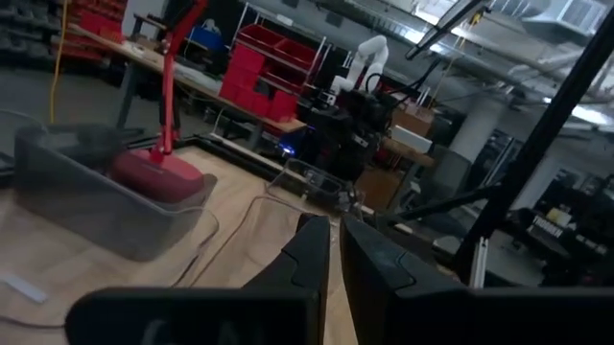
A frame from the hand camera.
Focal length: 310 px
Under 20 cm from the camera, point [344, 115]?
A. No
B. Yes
A.

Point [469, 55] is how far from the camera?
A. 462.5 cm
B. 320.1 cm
A.

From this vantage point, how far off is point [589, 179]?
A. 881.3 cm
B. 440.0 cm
B.

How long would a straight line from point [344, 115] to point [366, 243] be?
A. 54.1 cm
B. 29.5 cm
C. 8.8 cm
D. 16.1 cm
A.

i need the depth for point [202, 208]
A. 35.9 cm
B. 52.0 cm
B.

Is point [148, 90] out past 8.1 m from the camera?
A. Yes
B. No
B.

